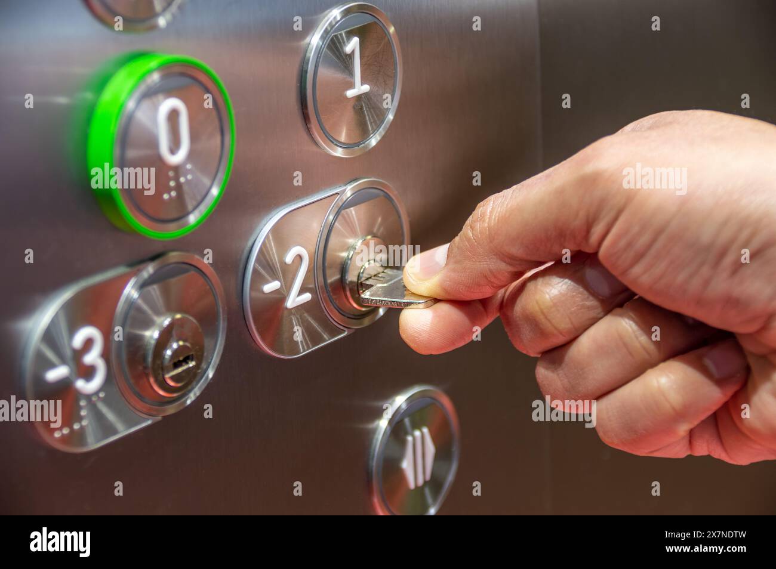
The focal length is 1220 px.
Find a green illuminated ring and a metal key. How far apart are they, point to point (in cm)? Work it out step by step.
Green illuminated ring: pixel (111, 129), depth ≈ 25.9 cm
Metal key: pixel (388, 290), depth ≈ 33.2 cm
Gap in the image plane ≈ 6.8 cm
Depth gap = 33.2 - 25.9 = 7.3 cm
Total distance = sqrt(gap in the image plane^2 + depth gap^2) = sqrt(6.8^2 + 7.3^2) = 10.0 cm
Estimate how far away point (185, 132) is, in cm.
27.6
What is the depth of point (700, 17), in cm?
40.2
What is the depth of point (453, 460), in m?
0.400
